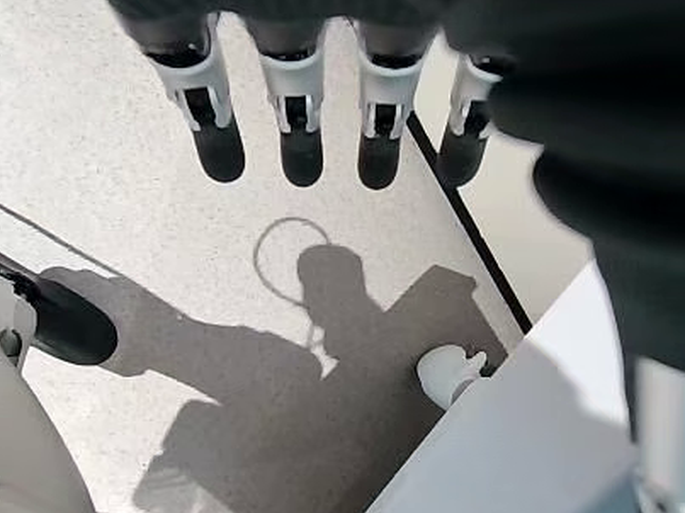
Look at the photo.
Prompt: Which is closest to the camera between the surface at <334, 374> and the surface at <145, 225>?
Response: the surface at <145, 225>

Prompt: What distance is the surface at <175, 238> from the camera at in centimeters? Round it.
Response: around 67cm

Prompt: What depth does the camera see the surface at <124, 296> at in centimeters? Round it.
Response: around 64cm

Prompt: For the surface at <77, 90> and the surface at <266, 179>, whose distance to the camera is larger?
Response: the surface at <266, 179>

